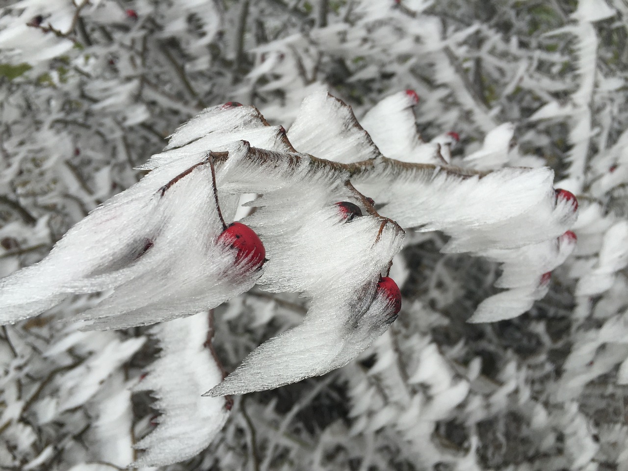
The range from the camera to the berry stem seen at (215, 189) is 6.8 inches.
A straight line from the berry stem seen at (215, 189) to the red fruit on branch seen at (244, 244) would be 0.5 inches long.
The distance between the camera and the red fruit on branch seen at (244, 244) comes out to 6.8 inches.
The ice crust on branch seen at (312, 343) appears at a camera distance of 7.4 inches.
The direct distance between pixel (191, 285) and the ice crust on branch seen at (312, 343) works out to 1.3 inches.
